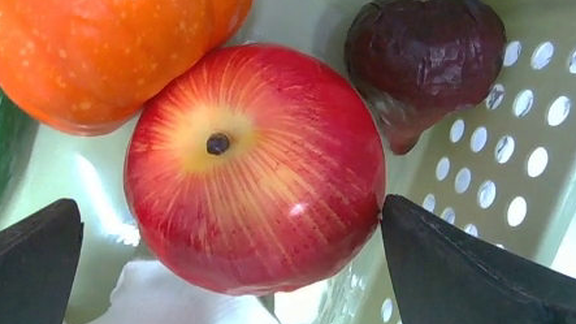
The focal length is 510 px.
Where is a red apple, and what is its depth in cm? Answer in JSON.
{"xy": [254, 173], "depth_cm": 12.6}
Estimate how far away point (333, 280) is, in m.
0.216
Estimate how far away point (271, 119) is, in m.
0.129
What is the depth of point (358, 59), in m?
0.169
